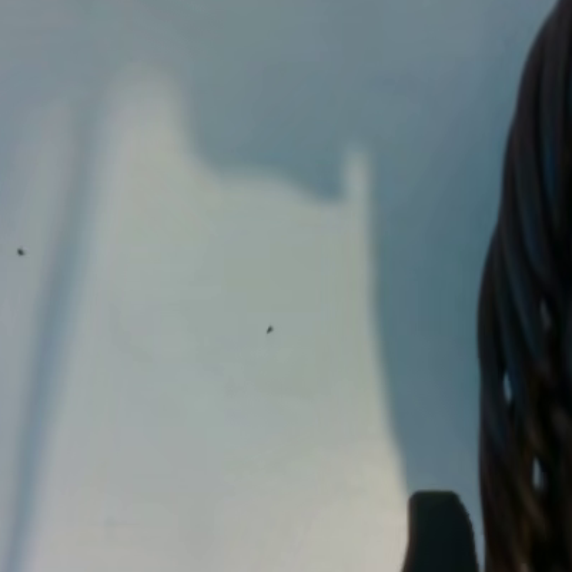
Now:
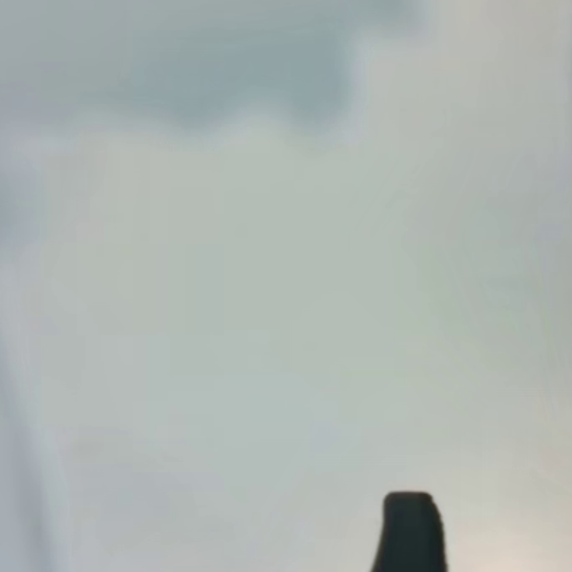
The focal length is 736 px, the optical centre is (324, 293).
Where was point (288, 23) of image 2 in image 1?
out of view
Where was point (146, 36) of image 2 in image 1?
out of view
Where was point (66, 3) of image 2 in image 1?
out of view
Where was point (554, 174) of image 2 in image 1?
out of view
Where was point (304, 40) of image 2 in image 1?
out of view
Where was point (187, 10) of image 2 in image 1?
out of view
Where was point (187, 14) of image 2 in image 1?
out of view
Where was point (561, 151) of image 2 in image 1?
out of view
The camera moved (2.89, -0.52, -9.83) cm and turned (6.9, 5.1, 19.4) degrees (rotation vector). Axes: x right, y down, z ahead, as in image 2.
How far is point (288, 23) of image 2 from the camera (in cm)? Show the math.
Match in image 1: out of view, so can't triangulate
Depth by eye ≈ 25.0 cm
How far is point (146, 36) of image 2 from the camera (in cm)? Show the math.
Match in image 1: out of view, so can't triangulate
Depth by eye ≈ 24.7 cm
